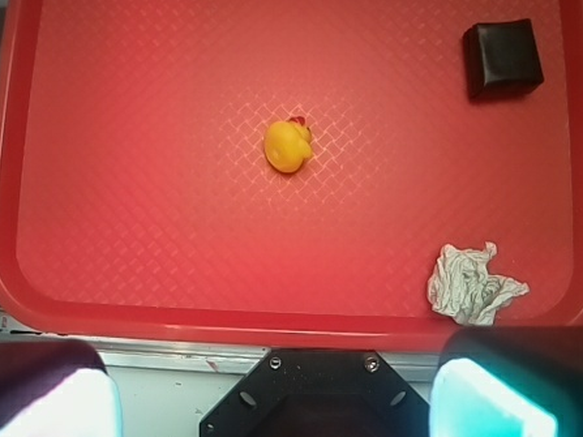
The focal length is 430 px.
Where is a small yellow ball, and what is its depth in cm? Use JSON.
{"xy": [288, 145], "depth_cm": 27.6}
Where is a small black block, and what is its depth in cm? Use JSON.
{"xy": [502, 58], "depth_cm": 27.8}
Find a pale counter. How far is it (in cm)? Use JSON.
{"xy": [163, 395], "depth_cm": 28.8}
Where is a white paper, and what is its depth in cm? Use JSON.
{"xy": [472, 282], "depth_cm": 26.0}
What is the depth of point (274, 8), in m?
0.304
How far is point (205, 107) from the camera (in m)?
0.297
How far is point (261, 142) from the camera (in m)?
0.294
